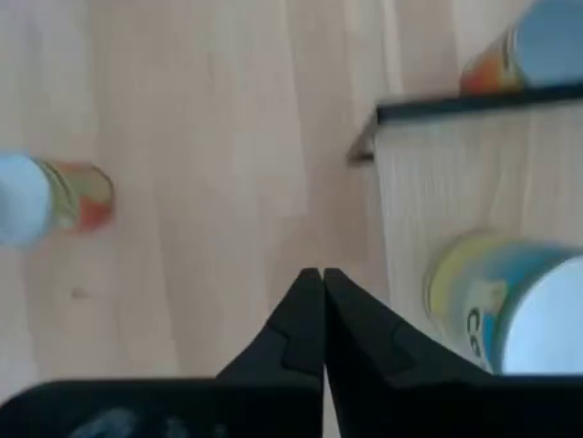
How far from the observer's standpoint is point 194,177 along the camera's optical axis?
38.1 cm

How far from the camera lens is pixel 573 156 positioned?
22.3 centimetres

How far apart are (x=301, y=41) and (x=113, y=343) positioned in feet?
1.078

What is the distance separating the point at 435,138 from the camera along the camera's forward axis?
22.6 cm

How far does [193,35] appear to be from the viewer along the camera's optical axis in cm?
37.8

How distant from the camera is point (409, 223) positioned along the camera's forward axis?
0.749 feet

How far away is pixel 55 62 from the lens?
38.5cm

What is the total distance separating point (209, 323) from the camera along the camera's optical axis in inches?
15.12

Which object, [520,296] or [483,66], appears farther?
[483,66]

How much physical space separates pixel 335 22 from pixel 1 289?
15.84 inches

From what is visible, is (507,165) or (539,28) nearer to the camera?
(507,165)

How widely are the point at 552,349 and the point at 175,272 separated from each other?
0.313 meters

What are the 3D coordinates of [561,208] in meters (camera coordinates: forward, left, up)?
(0.224, -0.142, 0.006)

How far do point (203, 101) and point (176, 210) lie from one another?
0.338ft

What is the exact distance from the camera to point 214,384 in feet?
0.113

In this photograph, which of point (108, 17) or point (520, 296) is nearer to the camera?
point (520, 296)

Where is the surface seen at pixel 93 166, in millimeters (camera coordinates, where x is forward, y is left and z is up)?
(378, 183, 48)

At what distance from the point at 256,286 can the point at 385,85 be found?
212 millimetres

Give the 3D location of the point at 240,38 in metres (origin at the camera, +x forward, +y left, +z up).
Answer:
(0.376, 0.047, 0.163)

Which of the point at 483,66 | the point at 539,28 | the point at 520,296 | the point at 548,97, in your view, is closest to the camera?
the point at 520,296

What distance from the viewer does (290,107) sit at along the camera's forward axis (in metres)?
0.375

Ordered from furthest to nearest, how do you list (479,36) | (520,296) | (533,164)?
(479,36) > (533,164) > (520,296)

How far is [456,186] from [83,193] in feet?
0.913
